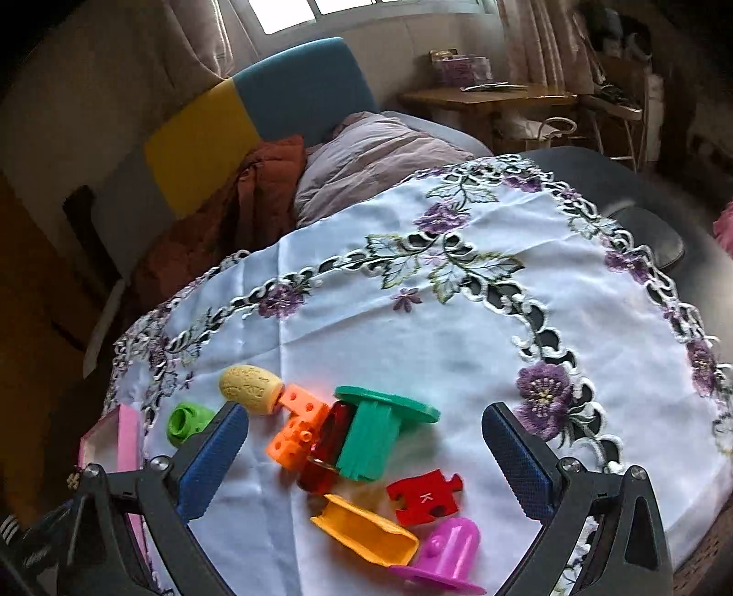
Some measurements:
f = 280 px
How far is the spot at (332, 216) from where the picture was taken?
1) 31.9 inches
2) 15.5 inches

2

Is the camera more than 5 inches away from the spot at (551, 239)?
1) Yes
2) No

1

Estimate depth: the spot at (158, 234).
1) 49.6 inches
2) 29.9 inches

2

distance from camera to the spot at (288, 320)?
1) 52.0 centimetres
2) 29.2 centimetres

2

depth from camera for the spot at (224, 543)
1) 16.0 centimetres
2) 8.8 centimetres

1

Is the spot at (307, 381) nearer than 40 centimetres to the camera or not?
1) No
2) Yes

2

